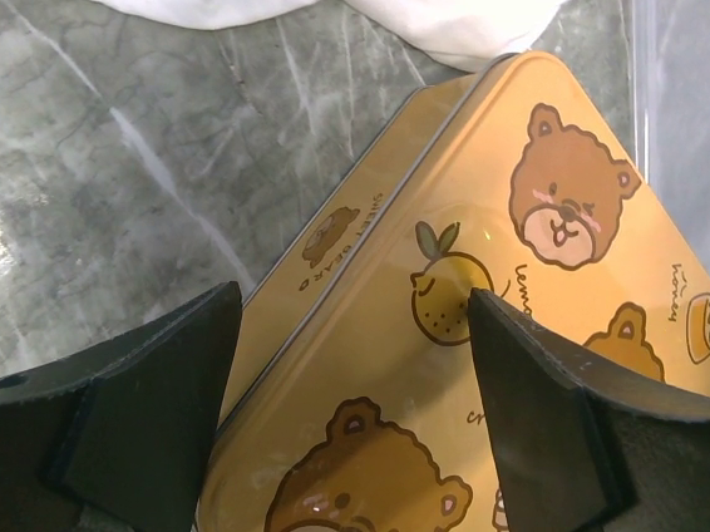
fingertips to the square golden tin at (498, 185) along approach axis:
1 in.
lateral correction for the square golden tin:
Right.
